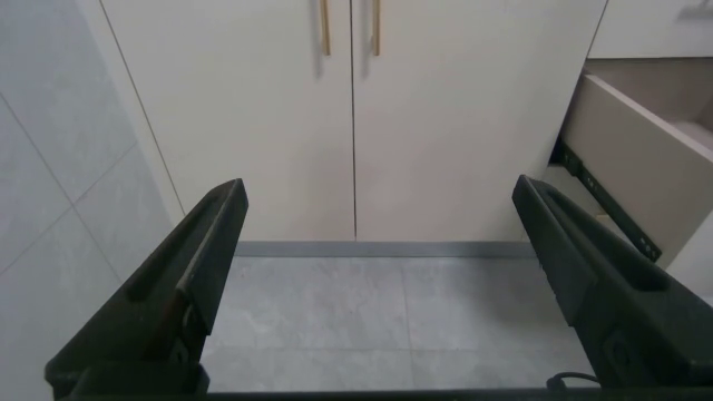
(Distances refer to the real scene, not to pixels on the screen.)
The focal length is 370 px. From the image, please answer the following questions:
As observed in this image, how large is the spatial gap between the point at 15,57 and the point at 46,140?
0.112m

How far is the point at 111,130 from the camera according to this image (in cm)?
64.7

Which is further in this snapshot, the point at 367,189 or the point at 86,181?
the point at 367,189

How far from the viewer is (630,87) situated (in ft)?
2.150

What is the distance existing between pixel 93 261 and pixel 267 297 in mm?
413

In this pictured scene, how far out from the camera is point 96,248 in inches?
24.23

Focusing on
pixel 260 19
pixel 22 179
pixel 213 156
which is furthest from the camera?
pixel 213 156

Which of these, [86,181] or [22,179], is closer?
[22,179]

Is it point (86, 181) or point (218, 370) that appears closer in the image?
point (86, 181)

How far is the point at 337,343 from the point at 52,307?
1.739 ft

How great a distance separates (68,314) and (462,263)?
2.880 feet

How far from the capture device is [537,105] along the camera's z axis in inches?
26.65

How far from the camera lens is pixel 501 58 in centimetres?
62.1

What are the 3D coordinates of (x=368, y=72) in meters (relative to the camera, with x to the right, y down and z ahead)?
(0.028, -0.237, 0.638)

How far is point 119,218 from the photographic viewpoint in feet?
2.212

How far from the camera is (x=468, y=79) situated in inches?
25.41

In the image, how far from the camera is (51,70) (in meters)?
0.522

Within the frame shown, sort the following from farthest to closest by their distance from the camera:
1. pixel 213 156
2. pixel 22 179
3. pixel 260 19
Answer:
pixel 213 156, pixel 260 19, pixel 22 179

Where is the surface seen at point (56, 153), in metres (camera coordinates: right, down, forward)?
(-0.445, -0.079, 0.532)

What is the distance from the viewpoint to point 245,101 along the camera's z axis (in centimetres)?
67.4

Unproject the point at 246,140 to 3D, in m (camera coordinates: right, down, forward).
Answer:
(-0.215, -0.132, 0.728)

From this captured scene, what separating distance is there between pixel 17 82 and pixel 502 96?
0.755 metres

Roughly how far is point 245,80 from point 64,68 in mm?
271
